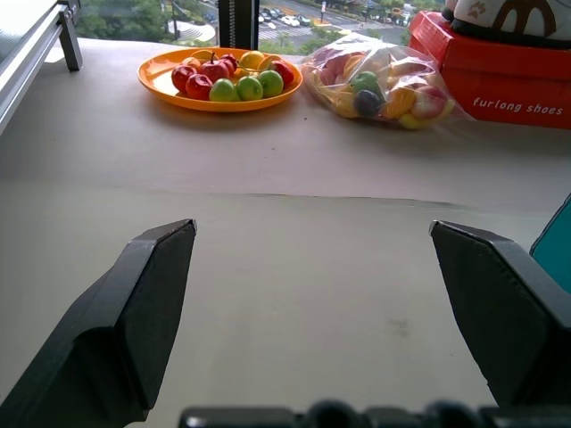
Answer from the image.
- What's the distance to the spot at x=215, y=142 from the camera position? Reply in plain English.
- In camera coordinates, the spot at x=215, y=142 has a depth of 33.3 cm.
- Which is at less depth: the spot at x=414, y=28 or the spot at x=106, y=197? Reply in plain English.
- The nearer to the camera, of the spot at x=414, y=28 and the spot at x=106, y=197, is the spot at x=106, y=197.
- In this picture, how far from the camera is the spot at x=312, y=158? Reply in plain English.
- In this image, the depth of the spot at x=312, y=158 is roughly 32.7 cm.
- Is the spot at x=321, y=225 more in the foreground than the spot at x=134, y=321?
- No.
